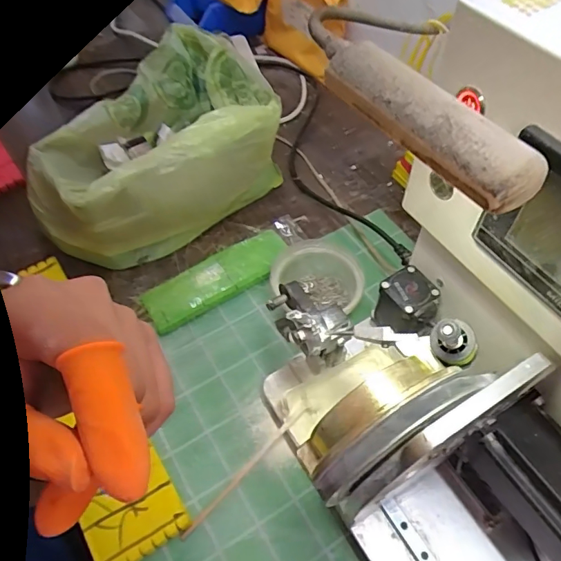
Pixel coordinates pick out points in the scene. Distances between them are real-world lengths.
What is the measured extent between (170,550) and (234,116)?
447 millimetres

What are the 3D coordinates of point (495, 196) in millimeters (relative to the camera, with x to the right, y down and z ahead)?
(69, -27, 152)

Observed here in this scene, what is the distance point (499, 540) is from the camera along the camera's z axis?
388 mm

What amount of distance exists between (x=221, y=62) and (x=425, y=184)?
0.39 metres

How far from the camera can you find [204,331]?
1.700ft

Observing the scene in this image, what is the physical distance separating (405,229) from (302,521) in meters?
0.37

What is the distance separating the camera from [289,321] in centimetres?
38.8

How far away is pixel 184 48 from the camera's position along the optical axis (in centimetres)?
59.6

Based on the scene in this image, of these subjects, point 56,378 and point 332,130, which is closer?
point 56,378

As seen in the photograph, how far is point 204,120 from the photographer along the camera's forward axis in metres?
0.56

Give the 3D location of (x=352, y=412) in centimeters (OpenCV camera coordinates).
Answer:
(4.3, 7.9, 28.4)

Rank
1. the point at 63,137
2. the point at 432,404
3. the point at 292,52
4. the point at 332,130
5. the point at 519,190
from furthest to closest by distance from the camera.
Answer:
the point at 292,52, the point at 332,130, the point at 63,137, the point at 432,404, the point at 519,190

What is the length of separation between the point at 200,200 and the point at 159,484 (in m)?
0.31

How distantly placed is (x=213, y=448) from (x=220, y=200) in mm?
287

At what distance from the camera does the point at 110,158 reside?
563mm

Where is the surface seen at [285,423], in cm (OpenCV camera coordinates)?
(0.5, 13.2, 43.8)

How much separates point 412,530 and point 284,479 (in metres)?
0.12

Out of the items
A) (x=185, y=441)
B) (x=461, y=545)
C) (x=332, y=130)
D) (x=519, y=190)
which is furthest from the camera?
(x=332, y=130)

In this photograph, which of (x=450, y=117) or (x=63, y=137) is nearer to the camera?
(x=450, y=117)

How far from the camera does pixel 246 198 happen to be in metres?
0.61

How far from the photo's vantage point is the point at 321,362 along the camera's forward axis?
43.4 centimetres

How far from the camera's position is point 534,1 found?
0.785 ft

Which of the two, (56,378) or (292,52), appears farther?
(292,52)
